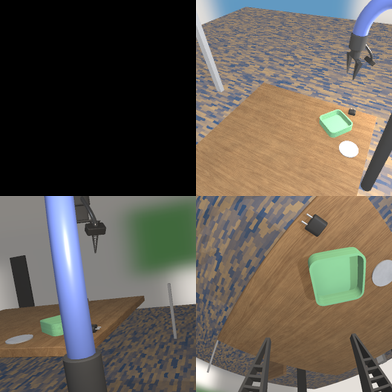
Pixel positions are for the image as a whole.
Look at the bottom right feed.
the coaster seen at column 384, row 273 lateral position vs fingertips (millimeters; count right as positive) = 252
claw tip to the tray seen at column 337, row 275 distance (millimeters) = 283
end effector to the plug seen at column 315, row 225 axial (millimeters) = 227
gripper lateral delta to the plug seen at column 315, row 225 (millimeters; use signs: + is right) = 29
